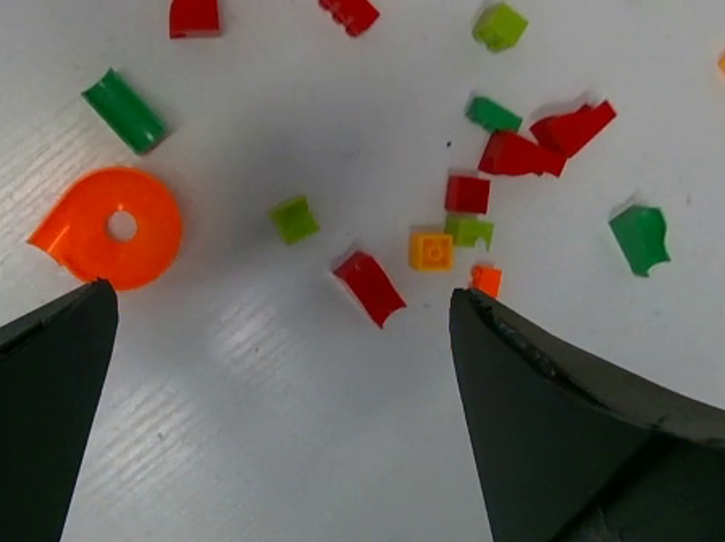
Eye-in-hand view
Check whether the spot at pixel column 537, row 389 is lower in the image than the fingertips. Yes
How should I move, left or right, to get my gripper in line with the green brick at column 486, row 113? Right
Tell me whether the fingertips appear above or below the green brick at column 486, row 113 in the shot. Below
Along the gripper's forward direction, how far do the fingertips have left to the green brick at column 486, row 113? 0.136 meters
